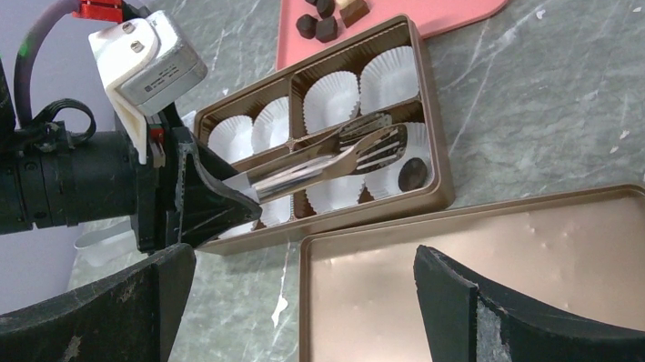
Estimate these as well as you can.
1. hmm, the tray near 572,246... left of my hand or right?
Right
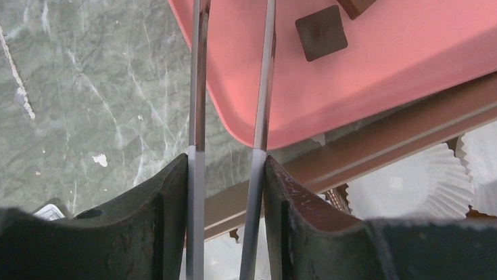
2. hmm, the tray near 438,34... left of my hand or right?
Right
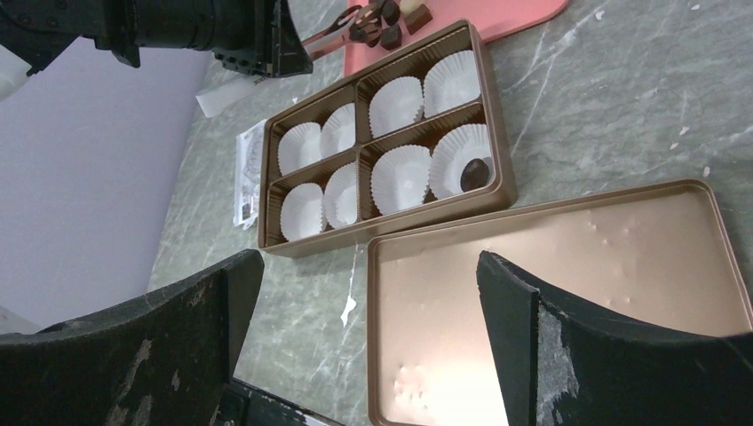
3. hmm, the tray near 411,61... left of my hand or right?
Right
